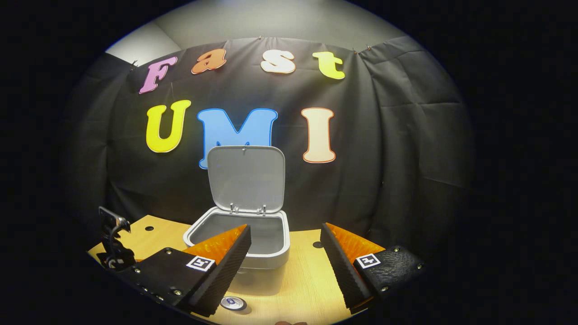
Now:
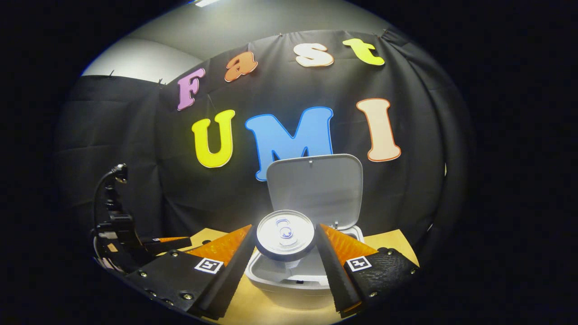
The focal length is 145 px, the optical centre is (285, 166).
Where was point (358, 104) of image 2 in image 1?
[303, 111]
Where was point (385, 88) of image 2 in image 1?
[335, 100]
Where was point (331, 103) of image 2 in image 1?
[278, 107]
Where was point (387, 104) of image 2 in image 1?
[331, 114]
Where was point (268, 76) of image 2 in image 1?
[230, 74]
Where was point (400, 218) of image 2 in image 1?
[335, 216]
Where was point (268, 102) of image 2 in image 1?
[223, 98]
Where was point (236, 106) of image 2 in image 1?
[193, 97]
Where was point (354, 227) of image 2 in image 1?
[280, 212]
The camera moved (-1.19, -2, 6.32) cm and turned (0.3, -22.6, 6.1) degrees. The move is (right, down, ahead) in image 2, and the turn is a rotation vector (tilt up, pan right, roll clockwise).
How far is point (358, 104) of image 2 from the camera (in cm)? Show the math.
Same point in image 1: (303, 111)
Lens distortion: too large to triangulate
Depth ≈ 47.5 cm
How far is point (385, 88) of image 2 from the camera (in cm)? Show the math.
Same point in image 1: (335, 100)
Lens distortion: too large to triangulate
Depth ≈ 42.8 cm
